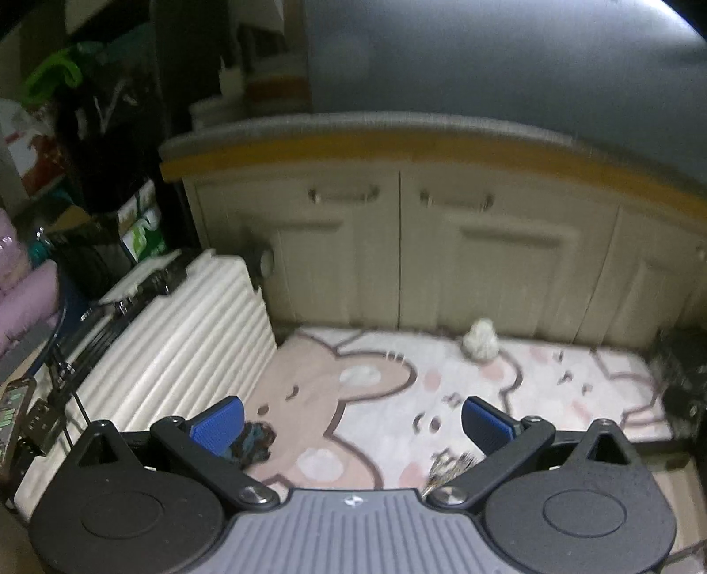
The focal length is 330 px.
<question>How far back from the lens is the point at (312, 380)? Measure in metres.</question>
<answer>0.487 meters</answer>
<question>How far is the point at (615, 265) from me, looking through this camera? Measure in metres.</question>
<answer>0.447 meters</answer>
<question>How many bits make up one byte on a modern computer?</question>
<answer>Eight bits</answer>
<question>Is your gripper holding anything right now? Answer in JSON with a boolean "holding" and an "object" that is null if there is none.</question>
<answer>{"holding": false, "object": null}</answer>
<question>How far is the point at (620, 188) from me, looking through this camera? Measure in metres.</question>
<answer>0.363 meters</answer>
<question>Along the viewing direction, how far away is the ribbed white suitcase @ (177, 353)? Measure in metres.</question>
<answer>0.377 meters</answer>
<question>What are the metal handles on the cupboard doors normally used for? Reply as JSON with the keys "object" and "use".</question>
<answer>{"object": "cupboard door handles", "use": "pulling the doors open and closed"}</answer>
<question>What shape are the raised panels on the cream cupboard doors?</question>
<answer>Rectangular</answer>
